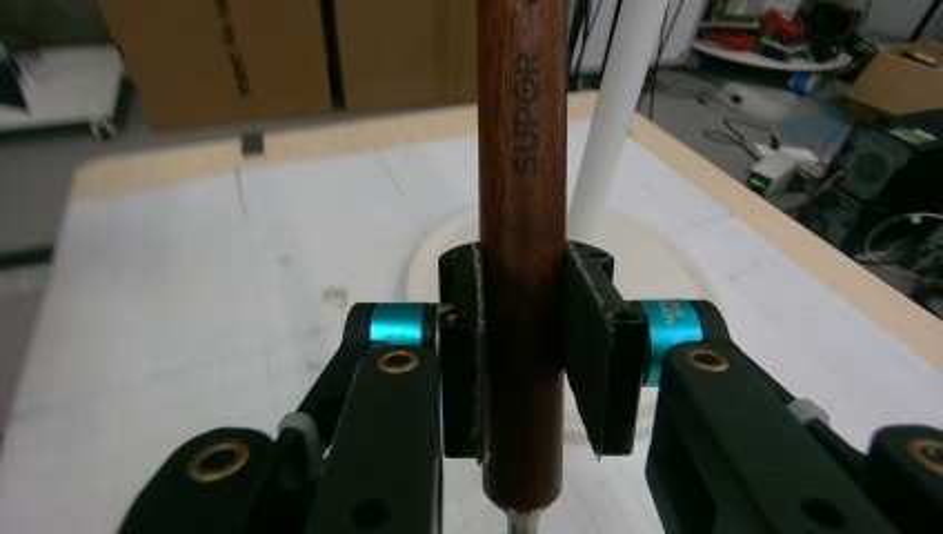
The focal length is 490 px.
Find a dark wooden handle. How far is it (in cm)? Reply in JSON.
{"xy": [521, 27], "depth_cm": 8.1}
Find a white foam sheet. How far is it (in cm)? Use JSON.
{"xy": [214, 272], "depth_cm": 32.7}
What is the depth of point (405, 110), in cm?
200.0
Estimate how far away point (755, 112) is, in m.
2.270
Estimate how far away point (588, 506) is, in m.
0.229
